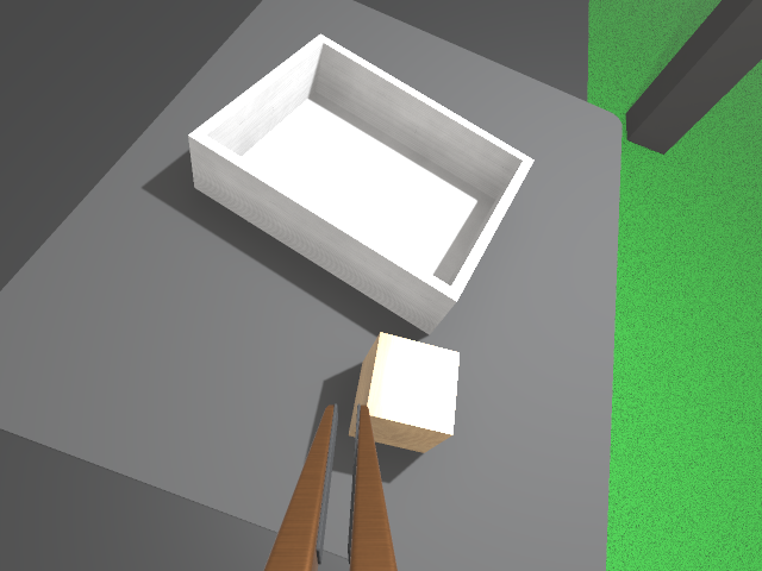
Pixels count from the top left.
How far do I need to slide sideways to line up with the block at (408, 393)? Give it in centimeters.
2.4 right
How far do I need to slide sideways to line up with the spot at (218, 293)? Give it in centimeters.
10.0 left
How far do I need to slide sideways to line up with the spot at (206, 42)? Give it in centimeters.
15.1 left
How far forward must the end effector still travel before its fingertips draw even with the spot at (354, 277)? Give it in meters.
0.201
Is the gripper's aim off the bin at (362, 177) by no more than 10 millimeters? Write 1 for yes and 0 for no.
0
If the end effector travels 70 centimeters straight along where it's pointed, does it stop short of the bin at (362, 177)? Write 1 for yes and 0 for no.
0
